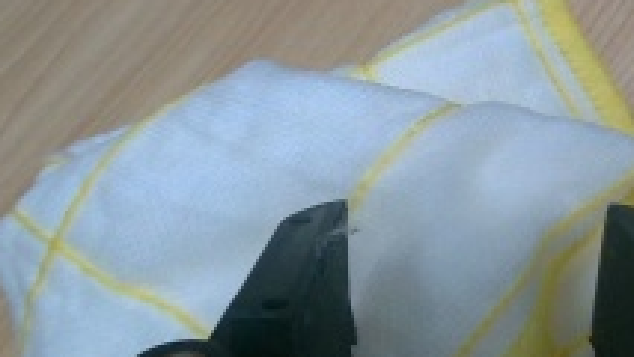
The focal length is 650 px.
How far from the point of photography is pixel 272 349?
0.07 metres

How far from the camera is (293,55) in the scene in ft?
0.65

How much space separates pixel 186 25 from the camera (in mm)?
223

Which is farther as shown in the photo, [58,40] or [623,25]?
[58,40]

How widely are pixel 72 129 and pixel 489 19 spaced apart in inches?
5.37

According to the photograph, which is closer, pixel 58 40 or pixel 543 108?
pixel 543 108

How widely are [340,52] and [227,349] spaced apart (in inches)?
5.16

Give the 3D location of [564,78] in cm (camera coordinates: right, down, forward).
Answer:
(5.7, -2.3, 14.5)

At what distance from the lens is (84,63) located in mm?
234

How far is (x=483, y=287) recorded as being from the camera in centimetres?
11.1

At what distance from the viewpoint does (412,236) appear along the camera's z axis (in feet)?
0.34

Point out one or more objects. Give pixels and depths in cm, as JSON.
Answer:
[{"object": "cloth", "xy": [233, 177], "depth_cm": 12.9}]

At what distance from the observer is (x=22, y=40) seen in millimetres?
256

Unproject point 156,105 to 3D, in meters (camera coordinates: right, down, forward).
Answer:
(-0.048, -0.022, 0.210)

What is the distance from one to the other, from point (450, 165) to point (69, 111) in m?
0.15

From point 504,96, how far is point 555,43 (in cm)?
1.8

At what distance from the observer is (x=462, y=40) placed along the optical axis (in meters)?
0.15

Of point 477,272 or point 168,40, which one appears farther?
point 168,40
